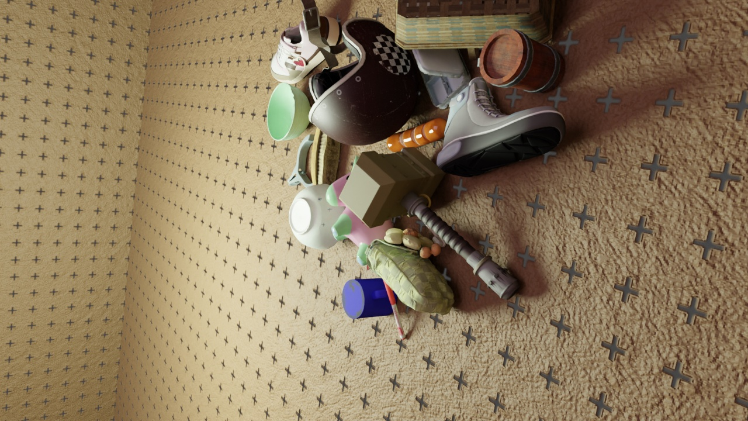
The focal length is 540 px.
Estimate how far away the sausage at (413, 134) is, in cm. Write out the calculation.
Edges: (386, 145), (446, 123)
True size ≈ 12.2 cm
Size in the image = √((446 - 386)² + (145 - 123)²) = 64 px
Depth = focal length · true size / size in the image = 540 · 12.2 / 64 = 102.9 cm
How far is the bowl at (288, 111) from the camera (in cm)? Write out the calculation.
Edges: (285, 83), (285, 140)
True size ≈ 15.1 cm
Size in the image = 140 - 83 = 57 px
Depth = focal length · true size / size in the image = 540 · 15.1 / 57 = 143.1 cm
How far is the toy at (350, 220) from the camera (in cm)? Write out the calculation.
Edges: (331, 183), (381, 239)
True size ≈ 15.3 cm
Size in the image = √((381 - 331)² + (239 - 183)²) = 75 px
Depth = focal length · true size / size in the image = 540 · 15.3 / 75 = 110.2 cm
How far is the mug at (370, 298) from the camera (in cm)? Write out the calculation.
Edges: (341, 298), (388, 299)
True size ≈ 9.6 cm
Size in the image = √((388 - 341)² + (299 - 298)²) = 47 px
Depth = focal length · true size / size in the image = 540 · 9.6 / 47 = 110.3 cm
